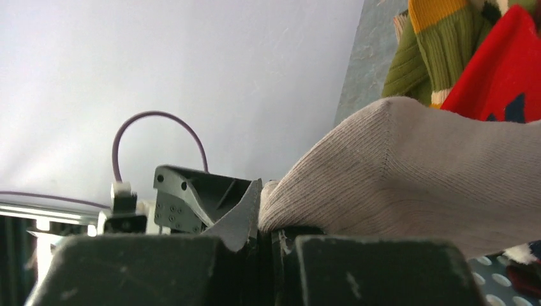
Could you estimate how far point column 323, row 111 is from the camera?

76.2 cm

Could you estimate how far point column 361, row 147 is from the camera?

9.4 cm

Could you estimate how far point column 521, row 106 is from the camera?

13.9 cm

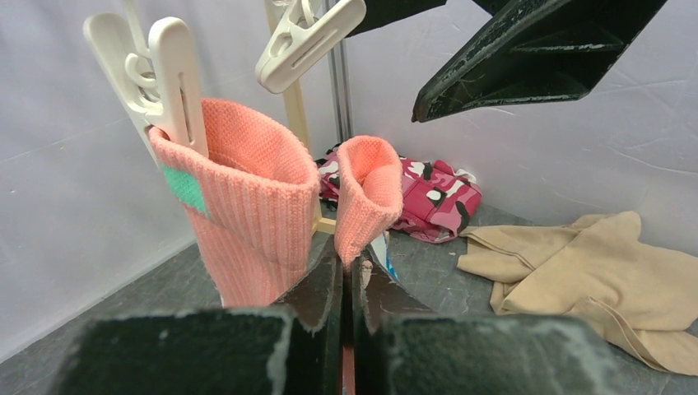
Could you estimate how far point column 465, row 146 is from the camera?

68.2 cm

Could you estimate how far point column 461, row 246 is from the camera?

57.9 cm

Could you estimate how far point column 447, row 59 is from the camera?

62.3 cm

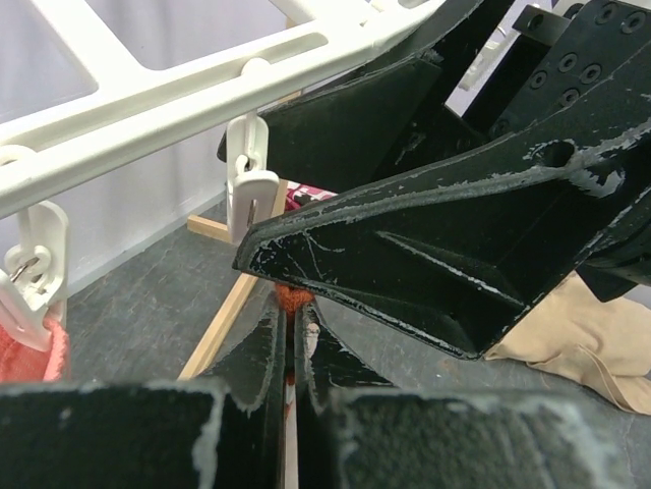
Could you estimate how far point column 552, row 388 is from the camera?

57.5 cm

Could you estimate how far point column 479, row 248 is from the camera?

13.0 cm

Could you estimate how far point column 411, row 308 is from the camera?

13.6 cm

